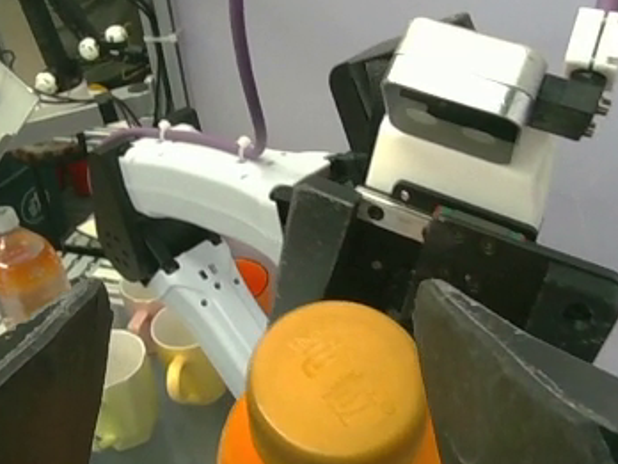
- Quick one: fingertip distance to the orange cap @ <334, 392>?
- Distance is 2.7cm.
